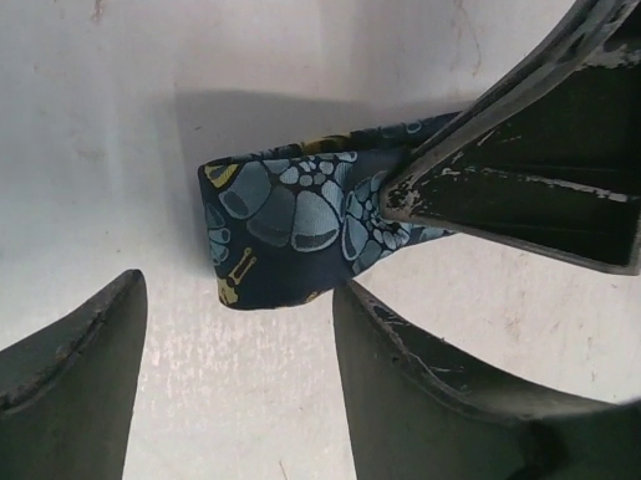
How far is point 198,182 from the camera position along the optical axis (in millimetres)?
180

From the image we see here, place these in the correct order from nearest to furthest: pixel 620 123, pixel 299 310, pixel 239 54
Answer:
pixel 620 123
pixel 239 54
pixel 299 310

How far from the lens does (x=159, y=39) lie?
0.536 ft

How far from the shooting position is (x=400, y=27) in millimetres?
220

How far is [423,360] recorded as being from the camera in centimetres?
9.1

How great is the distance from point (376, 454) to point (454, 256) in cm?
17.3

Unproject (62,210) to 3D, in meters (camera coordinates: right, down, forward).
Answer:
(-0.080, -0.009, 0.156)

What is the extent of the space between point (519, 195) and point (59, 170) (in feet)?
0.471

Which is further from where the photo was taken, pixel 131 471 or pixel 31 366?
pixel 131 471

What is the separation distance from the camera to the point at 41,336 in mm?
93

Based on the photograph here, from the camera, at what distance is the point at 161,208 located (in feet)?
0.572

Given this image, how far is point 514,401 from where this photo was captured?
70mm

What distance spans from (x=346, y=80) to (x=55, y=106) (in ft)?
0.359

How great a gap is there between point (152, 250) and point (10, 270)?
4.5 cm

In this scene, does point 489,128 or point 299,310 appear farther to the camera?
point 299,310

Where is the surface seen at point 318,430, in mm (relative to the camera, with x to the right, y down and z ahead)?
(-2, 83, 236)

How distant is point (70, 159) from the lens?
0.154 metres

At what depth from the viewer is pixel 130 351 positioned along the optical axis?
12.4 centimetres

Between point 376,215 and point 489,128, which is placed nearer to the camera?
point 489,128

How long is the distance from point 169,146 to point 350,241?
6.8 centimetres

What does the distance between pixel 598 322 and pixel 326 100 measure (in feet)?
0.805

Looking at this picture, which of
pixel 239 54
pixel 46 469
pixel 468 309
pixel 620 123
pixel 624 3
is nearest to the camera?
pixel 46 469

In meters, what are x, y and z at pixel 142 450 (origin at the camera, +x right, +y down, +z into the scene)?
(-0.064, 0.076, 0.188)
